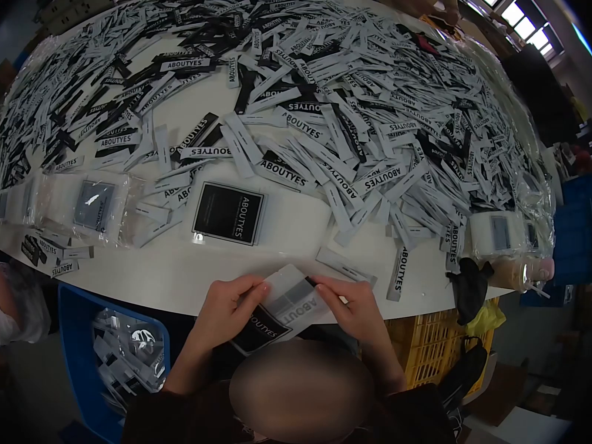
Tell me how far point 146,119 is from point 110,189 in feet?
0.569

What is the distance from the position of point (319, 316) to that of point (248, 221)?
185mm

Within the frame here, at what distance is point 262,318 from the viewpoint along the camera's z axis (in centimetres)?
29.4

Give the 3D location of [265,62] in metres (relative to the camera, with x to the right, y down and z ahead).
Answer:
(-0.063, -0.347, 0.401)

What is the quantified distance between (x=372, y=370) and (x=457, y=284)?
0.293 metres

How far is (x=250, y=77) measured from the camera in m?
0.414

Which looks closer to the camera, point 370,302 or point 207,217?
point 370,302

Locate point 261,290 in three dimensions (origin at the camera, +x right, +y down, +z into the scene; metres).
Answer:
(-0.043, 0.085, 0.269)

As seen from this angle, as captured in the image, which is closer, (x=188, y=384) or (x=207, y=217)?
(x=188, y=384)

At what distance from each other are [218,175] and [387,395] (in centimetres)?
47.7

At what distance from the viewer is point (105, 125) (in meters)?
0.348

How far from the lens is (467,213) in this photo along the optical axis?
42.0cm

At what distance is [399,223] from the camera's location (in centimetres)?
39.5

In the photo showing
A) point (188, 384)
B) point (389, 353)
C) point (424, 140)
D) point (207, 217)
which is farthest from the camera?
point (424, 140)

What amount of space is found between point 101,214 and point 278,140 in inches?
13.93

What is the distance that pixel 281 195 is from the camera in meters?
0.374

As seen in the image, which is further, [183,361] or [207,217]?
[207,217]

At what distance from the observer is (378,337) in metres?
0.262

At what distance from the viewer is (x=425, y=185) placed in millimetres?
425

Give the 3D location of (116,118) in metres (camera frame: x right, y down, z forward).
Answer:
(-0.400, -0.234, 0.349)

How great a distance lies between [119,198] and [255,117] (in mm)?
292

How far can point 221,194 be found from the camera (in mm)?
356

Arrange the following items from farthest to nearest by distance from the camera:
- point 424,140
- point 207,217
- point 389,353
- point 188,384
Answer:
point 424,140 > point 207,217 > point 389,353 > point 188,384
